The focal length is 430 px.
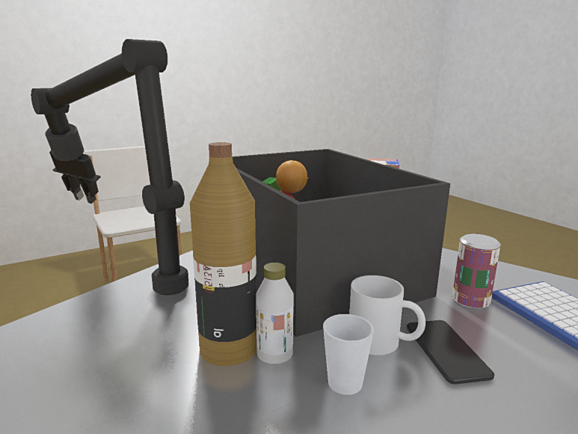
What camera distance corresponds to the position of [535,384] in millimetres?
592

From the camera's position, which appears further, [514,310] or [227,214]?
[514,310]

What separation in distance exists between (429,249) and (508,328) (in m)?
0.178

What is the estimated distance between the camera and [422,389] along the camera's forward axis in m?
0.581

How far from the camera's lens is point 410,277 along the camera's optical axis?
776 millimetres

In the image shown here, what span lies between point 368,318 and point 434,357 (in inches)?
4.35

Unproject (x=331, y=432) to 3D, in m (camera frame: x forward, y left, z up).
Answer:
(0.510, -0.050, -0.252)

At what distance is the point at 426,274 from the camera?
79.2 centimetres

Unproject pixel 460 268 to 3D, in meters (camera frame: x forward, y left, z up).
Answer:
(0.775, -0.306, -0.091)

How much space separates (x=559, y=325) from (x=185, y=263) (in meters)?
0.717

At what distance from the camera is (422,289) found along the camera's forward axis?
2.624ft

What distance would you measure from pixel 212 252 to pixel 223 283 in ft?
0.151

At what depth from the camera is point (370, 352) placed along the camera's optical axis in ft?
2.136

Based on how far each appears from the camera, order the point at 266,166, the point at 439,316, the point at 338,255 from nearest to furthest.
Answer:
the point at 338,255 → the point at 439,316 → the point at 266,166

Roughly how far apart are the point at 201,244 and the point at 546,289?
65.6 cm

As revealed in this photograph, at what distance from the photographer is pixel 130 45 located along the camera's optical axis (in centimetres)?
70.0

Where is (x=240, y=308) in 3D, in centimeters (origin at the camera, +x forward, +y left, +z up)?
(60.2, 6.7, -12.7)

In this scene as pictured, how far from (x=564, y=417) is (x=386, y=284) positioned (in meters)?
0.277

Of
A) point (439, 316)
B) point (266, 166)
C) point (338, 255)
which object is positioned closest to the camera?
point (338, 255)

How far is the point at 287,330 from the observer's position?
0.620m

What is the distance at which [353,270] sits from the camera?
0.708 metres
